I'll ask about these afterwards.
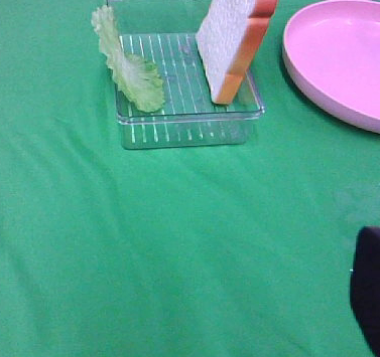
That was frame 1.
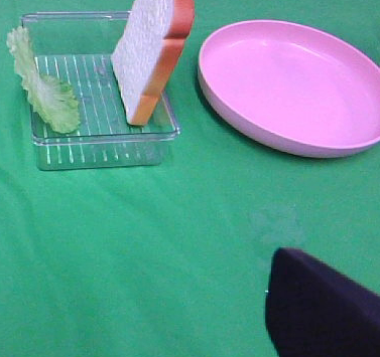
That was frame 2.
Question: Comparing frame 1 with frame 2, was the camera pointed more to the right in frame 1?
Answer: No.

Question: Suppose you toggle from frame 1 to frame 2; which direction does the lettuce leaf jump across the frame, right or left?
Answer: Left.

